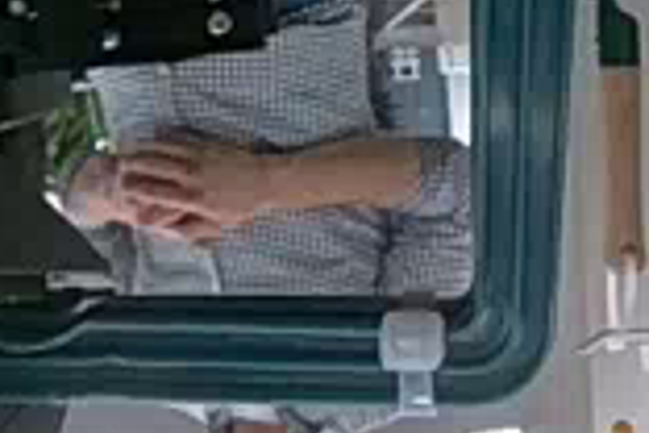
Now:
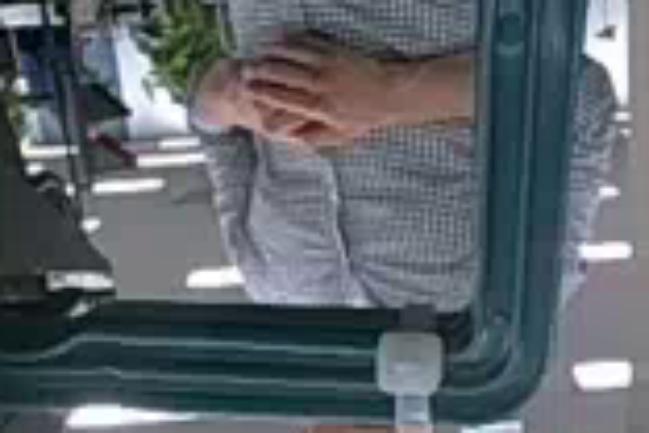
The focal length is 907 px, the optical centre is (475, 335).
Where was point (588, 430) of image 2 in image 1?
out of view
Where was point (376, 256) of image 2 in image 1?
hidden
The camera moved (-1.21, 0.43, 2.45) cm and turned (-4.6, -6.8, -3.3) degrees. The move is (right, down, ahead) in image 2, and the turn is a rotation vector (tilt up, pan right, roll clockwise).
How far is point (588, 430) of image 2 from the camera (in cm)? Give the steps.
Same point in image 1: out of view, so can't triangulate
Estimated depth ≈ 364.8 cm
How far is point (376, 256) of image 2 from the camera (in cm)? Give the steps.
Same point in image 1: hidden, so can't triangulate
Estimated depth ≈ 99.2 cm
